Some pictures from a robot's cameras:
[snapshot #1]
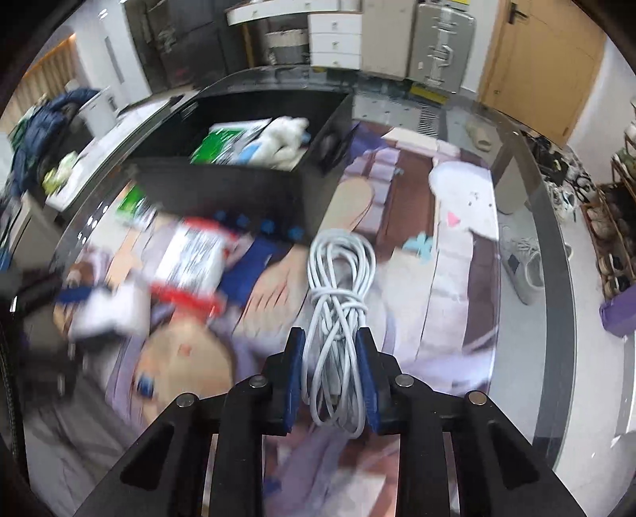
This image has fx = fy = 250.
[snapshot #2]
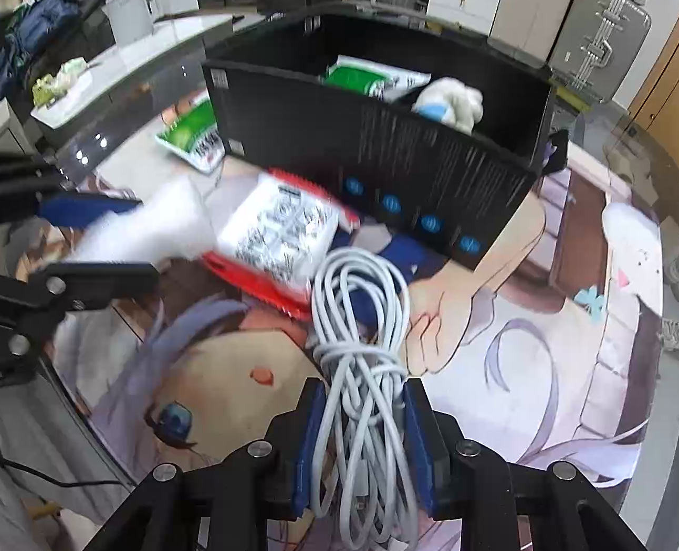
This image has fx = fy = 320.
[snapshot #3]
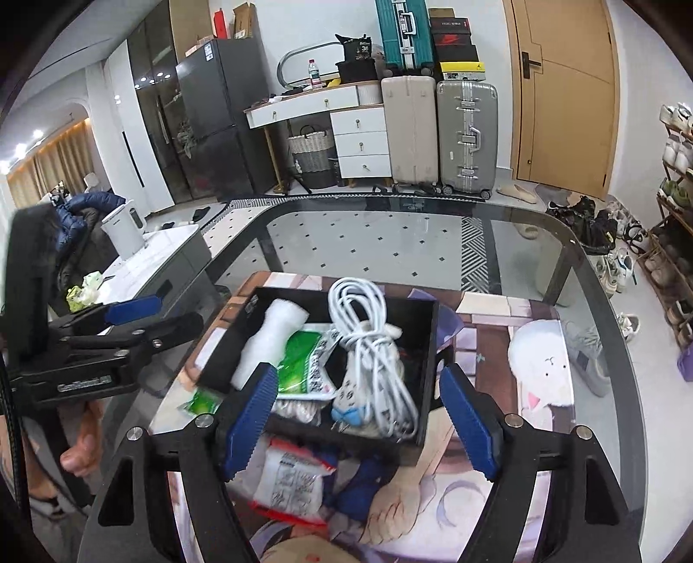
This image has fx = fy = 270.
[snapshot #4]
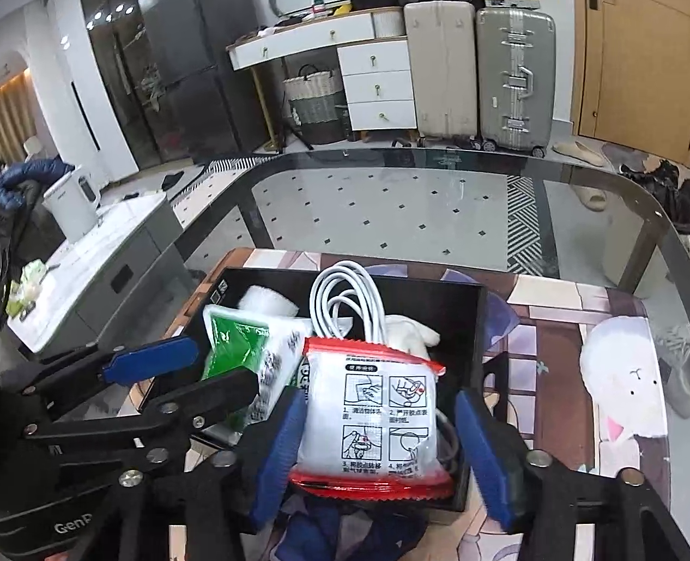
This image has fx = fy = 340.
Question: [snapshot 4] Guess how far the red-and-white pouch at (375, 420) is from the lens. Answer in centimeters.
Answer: 11.3 cm

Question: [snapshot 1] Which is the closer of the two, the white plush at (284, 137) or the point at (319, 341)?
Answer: The point at (319, 341)

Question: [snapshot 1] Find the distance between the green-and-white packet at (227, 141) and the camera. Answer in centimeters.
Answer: 18.7 cm

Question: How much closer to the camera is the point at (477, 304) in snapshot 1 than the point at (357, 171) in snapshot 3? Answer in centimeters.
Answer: 145.9 cm

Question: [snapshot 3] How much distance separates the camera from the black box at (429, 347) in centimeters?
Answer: 17.9 cm

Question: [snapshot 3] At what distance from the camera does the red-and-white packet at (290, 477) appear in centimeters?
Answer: 16.4 cm

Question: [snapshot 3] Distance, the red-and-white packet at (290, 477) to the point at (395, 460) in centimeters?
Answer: 8.0 cm

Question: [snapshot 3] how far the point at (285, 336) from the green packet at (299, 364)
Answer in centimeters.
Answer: 2.8 cm

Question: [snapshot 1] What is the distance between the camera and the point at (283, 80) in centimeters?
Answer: 142.8 cm

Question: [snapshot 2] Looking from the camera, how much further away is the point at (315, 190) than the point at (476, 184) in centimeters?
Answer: 3.9 cm

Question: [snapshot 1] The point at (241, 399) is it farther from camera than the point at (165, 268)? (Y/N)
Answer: N

